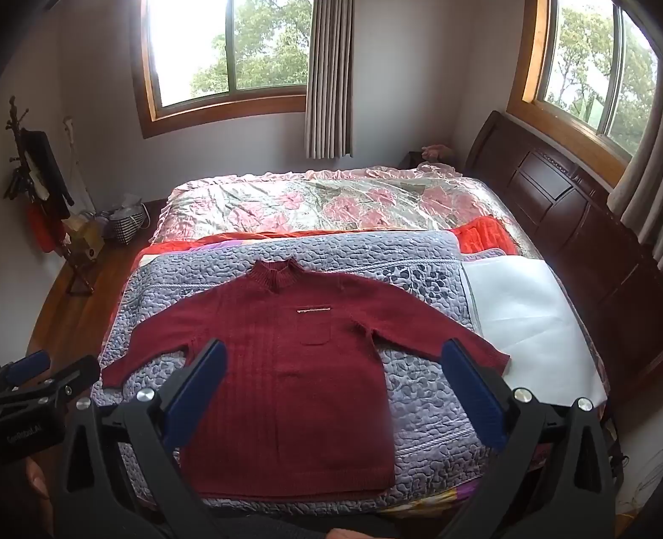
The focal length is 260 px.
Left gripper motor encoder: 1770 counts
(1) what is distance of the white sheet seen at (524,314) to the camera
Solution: About 2 feet from the camera.
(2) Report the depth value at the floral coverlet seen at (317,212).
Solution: Depth: 4 feet.
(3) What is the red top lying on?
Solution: A grey quilted blanket
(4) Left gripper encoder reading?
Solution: The left gripper motor encoder reads 1770 counts.
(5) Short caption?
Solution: Robot grippers over clothing on a bed
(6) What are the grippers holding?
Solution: The grippers don't appear to be holding anything.
